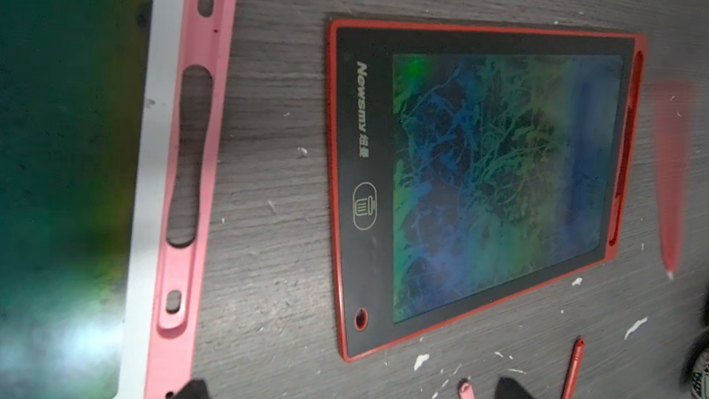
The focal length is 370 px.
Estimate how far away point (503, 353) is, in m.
0.240
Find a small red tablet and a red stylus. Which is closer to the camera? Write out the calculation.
Small red tablet: at (484, 120), depth ~ 18.8 cm
Red stylus: at (577, 352), depth ~ 27.7 cm
Depths: 18.8 < 27.7
Closer to the camera: small red tablet
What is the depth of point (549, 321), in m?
0.257
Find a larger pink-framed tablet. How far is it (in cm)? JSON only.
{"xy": [1, 43], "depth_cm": 10.2}
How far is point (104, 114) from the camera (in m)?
0.115
